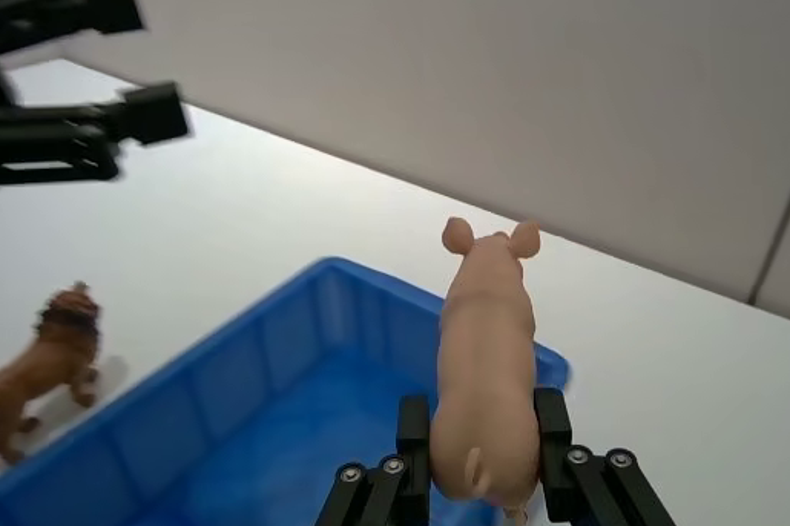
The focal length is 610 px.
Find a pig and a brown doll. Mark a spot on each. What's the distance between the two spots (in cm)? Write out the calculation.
Pig: pixel (485, 422), depth ≈ 15.6 cm
Brown doll: pixel (62, 353), depth ≈ 35.1 cm
Gap in the image plane ≈ 24.2 cm
Depth gap = 35.1 − 15.6 = 19.5 cm
Distance = √(gap in the image plane² + depth gap²) = √(24.2² + 19.5²) = 31.1 cm
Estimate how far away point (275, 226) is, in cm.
55.3
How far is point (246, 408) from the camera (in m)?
0.365
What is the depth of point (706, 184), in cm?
47.4
